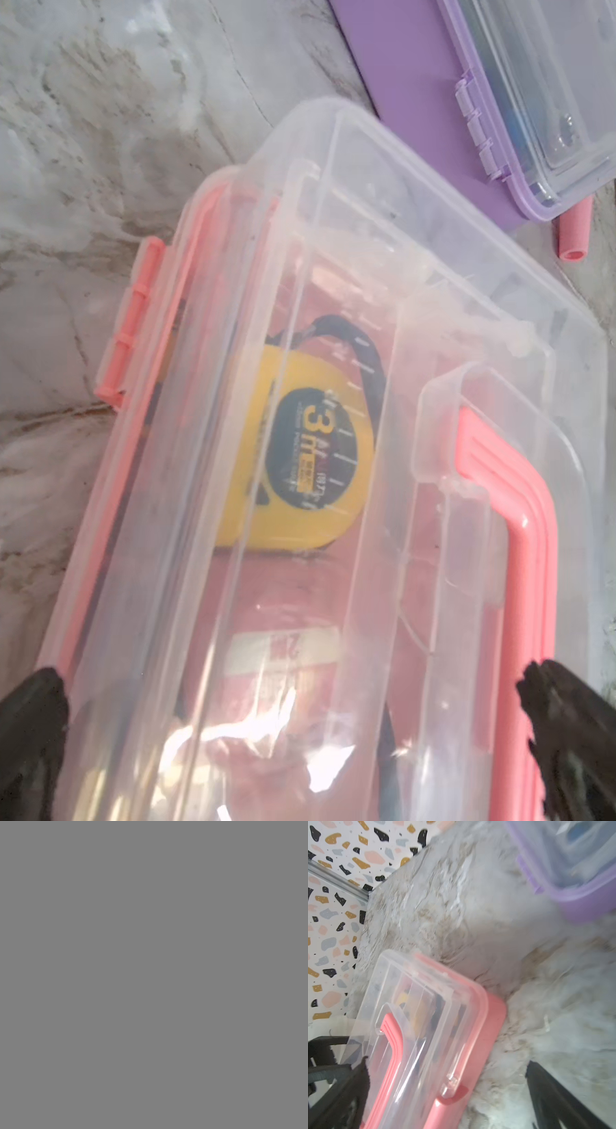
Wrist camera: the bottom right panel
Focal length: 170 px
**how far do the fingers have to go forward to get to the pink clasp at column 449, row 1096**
0.04 m.

